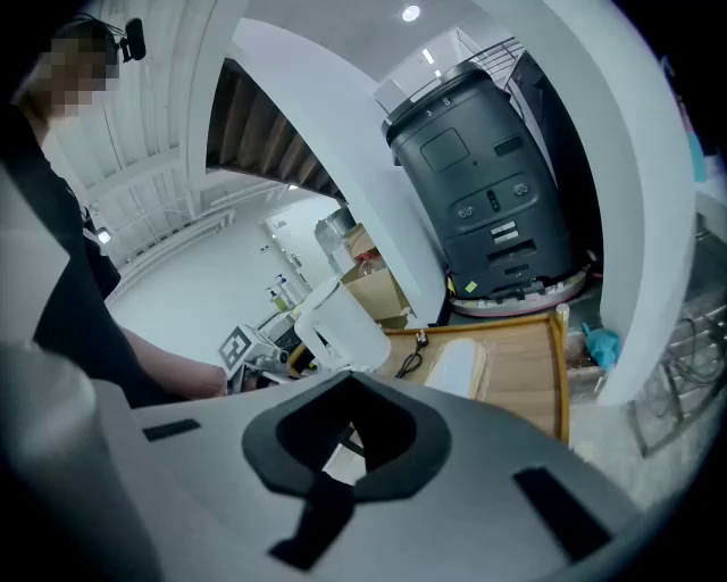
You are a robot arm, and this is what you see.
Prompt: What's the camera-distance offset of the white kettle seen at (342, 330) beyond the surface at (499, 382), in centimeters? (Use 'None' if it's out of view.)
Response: 19.0

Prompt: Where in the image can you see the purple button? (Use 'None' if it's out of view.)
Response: None

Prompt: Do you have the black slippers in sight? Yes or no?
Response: no

